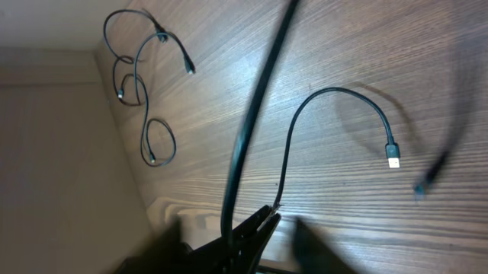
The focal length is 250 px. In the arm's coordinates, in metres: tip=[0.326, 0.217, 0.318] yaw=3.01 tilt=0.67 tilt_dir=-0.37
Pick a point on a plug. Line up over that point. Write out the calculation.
Plug: pixel (392, 148)
Going straight down, the gripper lands at: (386, 111)
Error right in the picture: about 0.016 m
Error up in the picture: about -0.049 m
Picture right, in the arm's axes = (cos(yaw), sin(yaw)) = (cos(3.01), sin(3.01)) = (-0.991, 0.131)
Picture up, in the arm's axes = (-sin(yaw), cos(yaw)) = (-0.131, -0.991)
Move = error right * picture right + error up * picture up = 0.016 * (-0.991, 0.131) + (-0.049) * (-0.131, -0.991) = (-0.009, 0.051) m
Target = tip + move = (0.326, 0.217) + (-0.009, 0.051) = (0.317, 0.268) m
Length of the move = sqrt((-0.009)^2 + 0.051^2) = 0.052 m
Already lined up (within 0.02 m)? 0.052 >= 0.02, so no
